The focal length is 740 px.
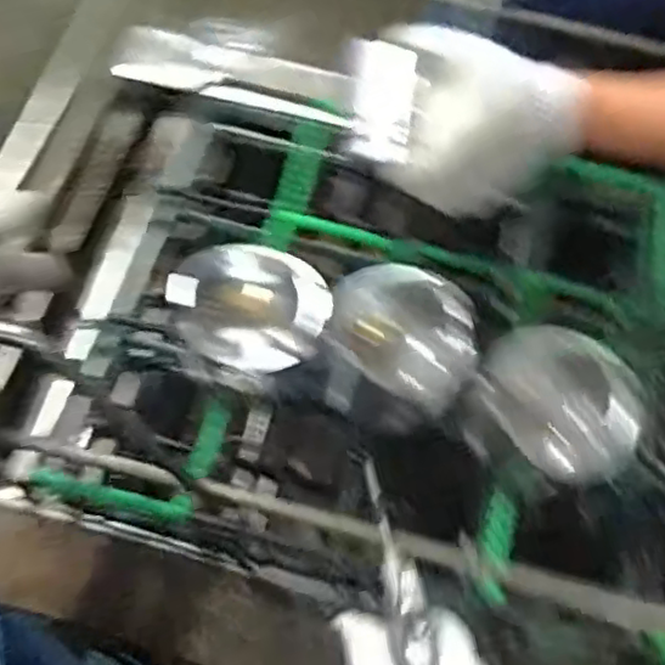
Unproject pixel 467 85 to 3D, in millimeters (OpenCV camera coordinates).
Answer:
(109, -200, 598)

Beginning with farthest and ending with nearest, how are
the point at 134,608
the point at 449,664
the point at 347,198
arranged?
the point at 347,198
the point at 134,608
the point at 449,664

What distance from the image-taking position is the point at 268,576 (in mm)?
672

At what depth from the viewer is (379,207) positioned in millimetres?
885

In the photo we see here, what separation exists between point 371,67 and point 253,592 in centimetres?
46.9

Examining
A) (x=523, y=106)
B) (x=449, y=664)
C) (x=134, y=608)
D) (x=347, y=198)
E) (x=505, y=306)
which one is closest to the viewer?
(x=449, y=664)

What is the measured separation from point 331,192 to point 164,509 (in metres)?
0.437

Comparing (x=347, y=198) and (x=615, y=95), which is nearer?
(x=615, y=95)

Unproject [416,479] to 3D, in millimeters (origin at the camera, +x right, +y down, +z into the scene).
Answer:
(85, 150, 762)

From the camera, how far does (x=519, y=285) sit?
748 millimetres

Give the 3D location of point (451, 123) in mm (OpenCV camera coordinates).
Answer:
(97, -171, 604)

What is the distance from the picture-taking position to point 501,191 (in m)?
0.605

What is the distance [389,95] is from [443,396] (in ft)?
0.847

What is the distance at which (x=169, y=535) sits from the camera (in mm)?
688

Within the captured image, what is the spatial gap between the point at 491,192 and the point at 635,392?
0.205 metres

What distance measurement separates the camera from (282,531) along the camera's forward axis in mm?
700

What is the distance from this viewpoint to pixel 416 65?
1.994ft

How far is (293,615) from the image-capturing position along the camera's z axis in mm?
647

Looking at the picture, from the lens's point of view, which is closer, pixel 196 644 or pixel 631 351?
pixel 196 644

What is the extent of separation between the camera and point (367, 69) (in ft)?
2.030

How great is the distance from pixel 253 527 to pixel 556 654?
287 millimetres

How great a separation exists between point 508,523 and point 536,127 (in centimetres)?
33.1

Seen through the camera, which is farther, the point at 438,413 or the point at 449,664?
the point at 438,413
